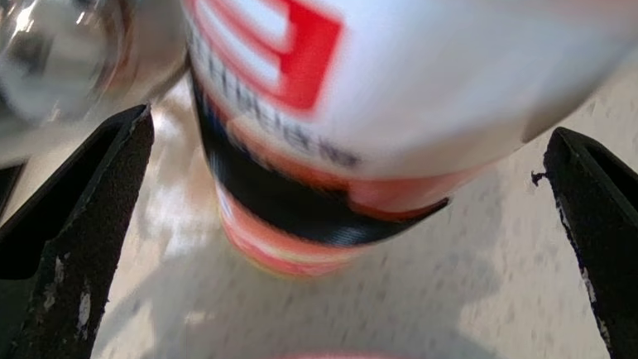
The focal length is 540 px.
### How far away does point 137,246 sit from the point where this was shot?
0.196 meters

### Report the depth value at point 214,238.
0.201 meters

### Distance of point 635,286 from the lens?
0.094 meters

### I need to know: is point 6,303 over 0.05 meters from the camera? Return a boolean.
true

